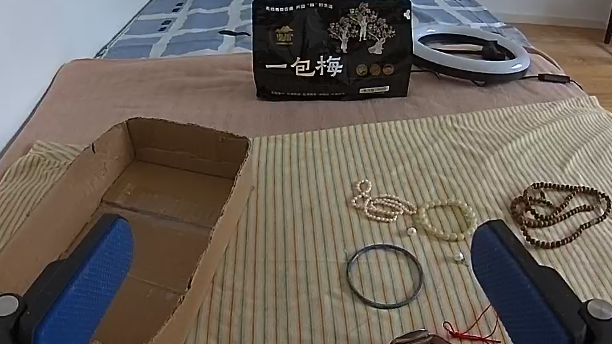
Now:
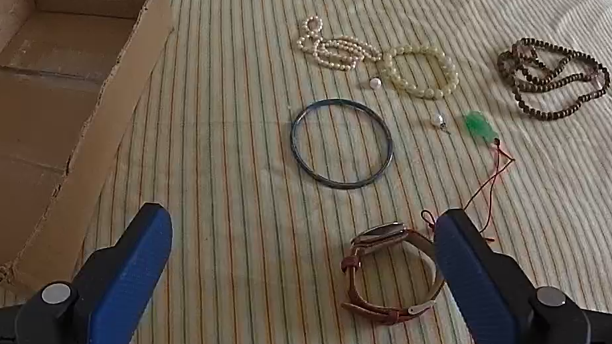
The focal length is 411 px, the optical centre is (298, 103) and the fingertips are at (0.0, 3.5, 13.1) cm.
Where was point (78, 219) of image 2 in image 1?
[185, 325]
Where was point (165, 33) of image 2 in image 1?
[248, 190]
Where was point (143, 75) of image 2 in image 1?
[233, 223]
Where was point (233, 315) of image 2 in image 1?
out of view
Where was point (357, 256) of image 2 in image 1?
out of view
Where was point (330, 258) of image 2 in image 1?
out of view
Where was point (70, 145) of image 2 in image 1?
[188, 273]
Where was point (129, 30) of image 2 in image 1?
[227, 190]
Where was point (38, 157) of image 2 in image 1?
[145, 276]
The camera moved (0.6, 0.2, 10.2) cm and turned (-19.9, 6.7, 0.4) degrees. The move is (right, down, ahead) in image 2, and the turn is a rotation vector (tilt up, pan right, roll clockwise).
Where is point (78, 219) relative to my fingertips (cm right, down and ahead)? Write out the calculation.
In image 1: (185, 325)
Lens distortion: too large to triangulate
Estimated depth ≈ 20.4 cm
Right of the camera ≈ -12.6 cm
Down from the camera ≈ 6.7 cm
Offset = (right, down, depth) - fingertips = (-12.6, 6.7, 20.4) - (0.0, 3.5, 13.1) = (-12.6, 3.2, 7.3) cm
Between the fingers? no
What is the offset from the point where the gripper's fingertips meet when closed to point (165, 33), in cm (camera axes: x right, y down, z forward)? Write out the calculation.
In image 1: (248, 190)
Lens distortion: too large to triangulate
Estimated depth ≈ 32.1 cm
Right of the camera ≈ -10.9 cm
Down from the camera ≈ -5.8 cm
Offset = (right, down, depth) - fingertips = (-10.9, -5.8, 32.1) - (0.0, 3.5, 13.1) = (-10.9, -9.3, 19.0) cm
Between the fingers? no
